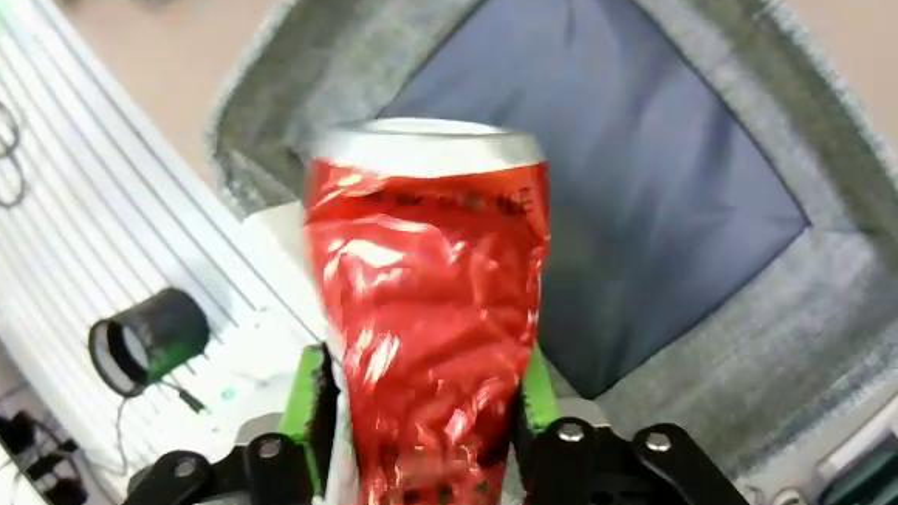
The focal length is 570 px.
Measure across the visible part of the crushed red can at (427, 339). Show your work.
True span ≈ 4.3 cm
Edge pixels: (339, 339), (534, 339)
Apparent span = 534 - 339 = 195 px
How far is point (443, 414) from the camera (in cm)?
11.8
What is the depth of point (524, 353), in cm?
12.1
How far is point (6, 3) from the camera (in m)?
0.546
